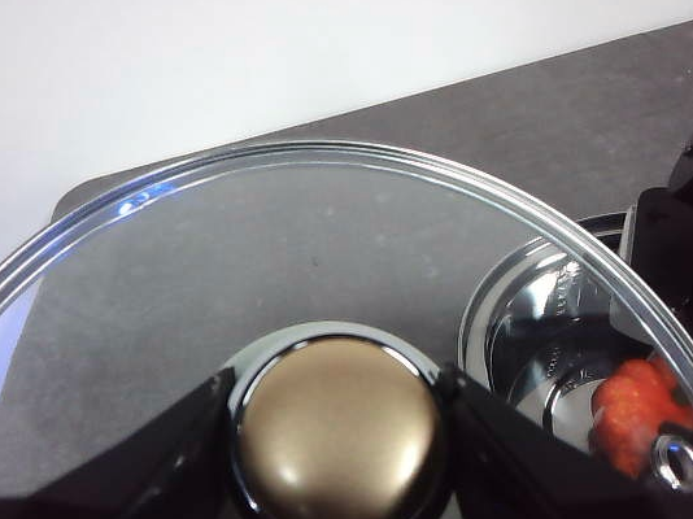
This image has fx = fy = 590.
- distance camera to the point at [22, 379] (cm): 60.6
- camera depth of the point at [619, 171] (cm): 64.7
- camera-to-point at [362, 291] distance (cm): 60.4
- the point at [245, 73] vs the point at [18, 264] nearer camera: point at [18, 264]
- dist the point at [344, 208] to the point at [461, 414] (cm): 60.9
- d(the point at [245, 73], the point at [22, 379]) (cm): 45.6
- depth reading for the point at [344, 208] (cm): 70.8
